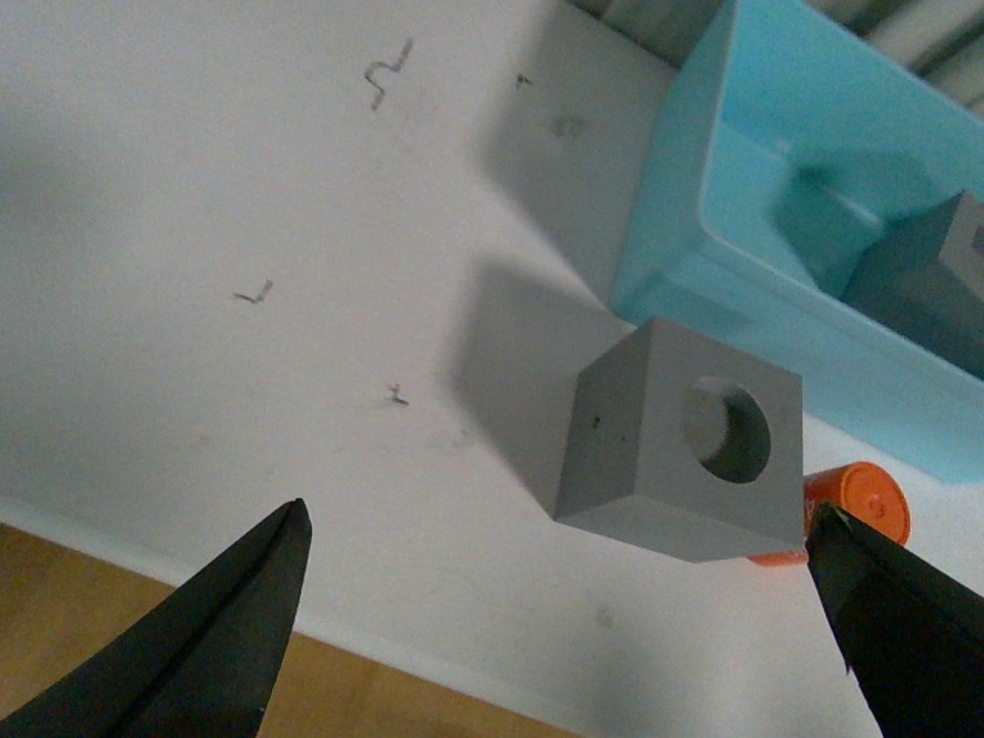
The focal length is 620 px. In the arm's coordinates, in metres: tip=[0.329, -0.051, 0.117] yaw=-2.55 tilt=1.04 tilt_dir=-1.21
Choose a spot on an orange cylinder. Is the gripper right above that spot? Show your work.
Orange cylinder: at (858, 488)
Spot straight below the gripper: (332, 619)
Gap right in the image ~ 0.227 m
Gap up in the image ~ 0.062 m
Image right, in the arm's axes = (cos(yaw), sin(yaw)) = (cos(-2.55), sin(-2.55)) = (-0.830, -0.558)
Image up, in the arm's axes = (-sin(yaw), cos(yaw)) = (0.558, -0.830)
Move = gap right * image right + gap up * image up = 0.227 * (-0.830, -0.558) + 0.062 * (0.558, -0.830) = (-0.154, -0.178) m
Target = tip + move = (0.329, -0.051) + (-0.154, -0.178) = (0.175, -0.229) m
Distance to move = sqrt((-0.154)**2 + (-0.178)**2) = 0.235 m
Lined up (within 0.02 m)? 0.235 >= 0.02, so no
